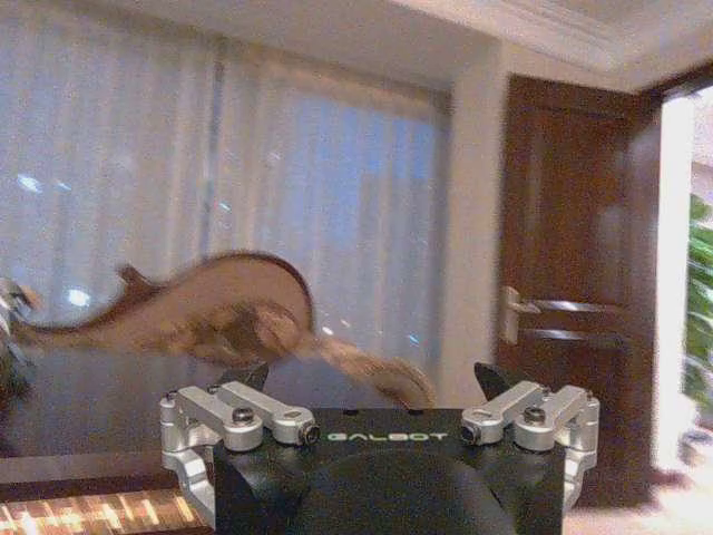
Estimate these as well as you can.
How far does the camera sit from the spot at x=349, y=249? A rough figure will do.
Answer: 280 centimetres
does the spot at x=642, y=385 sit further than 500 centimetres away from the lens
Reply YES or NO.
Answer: NO
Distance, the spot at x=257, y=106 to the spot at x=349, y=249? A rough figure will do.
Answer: 103 centimetres
